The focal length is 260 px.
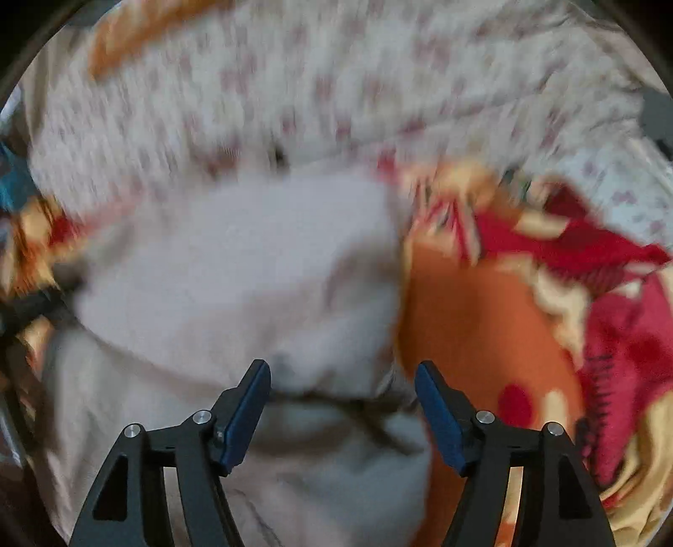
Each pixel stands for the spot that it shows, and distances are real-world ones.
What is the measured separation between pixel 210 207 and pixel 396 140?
22.4 centimetres

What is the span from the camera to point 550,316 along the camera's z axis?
0.522 ft

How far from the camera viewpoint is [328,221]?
0.167m

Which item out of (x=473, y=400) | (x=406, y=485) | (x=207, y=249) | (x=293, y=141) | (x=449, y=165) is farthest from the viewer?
(x=293, y=141)

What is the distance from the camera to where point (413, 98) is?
23.4 centimetres

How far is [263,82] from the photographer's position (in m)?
0.240

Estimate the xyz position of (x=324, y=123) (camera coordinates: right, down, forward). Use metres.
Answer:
(-0.016, -0.209, 0.263)

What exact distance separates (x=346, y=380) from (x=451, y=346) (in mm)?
79

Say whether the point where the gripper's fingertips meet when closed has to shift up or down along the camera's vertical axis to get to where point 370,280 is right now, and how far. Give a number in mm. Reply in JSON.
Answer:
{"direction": "up", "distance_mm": 46}

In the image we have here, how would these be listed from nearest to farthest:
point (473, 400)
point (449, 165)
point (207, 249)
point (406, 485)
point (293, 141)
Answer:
point (406, 485), point (473, 400), point (207, 249), point (449, 165), point (293, 141)

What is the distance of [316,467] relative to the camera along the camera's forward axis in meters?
0.108

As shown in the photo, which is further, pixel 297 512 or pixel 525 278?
pixel 525 278

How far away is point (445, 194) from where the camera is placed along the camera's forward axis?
23.7 cm

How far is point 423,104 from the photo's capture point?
235mm

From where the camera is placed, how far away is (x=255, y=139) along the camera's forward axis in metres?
0.277

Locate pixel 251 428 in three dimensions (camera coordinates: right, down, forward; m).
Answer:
(-0.032, 0.048, 0.083)

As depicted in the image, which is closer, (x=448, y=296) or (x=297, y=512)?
(x=297, y=512)

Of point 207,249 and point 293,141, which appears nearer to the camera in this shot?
point 207,249

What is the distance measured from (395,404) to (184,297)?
0.138 metres

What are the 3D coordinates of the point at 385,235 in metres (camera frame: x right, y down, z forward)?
(0.030, -0.039, 0.162)

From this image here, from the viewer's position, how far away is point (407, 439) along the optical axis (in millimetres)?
107

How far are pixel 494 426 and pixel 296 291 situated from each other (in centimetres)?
11.3

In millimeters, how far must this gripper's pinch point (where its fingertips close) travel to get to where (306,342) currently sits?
22

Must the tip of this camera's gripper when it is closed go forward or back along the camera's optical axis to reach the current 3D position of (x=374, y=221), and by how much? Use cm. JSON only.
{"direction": "forward", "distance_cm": 3.7}

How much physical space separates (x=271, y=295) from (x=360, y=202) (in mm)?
93

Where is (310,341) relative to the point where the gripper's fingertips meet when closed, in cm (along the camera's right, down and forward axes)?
(-1.6, -1.4, 0.1)

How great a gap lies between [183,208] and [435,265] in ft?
0.786
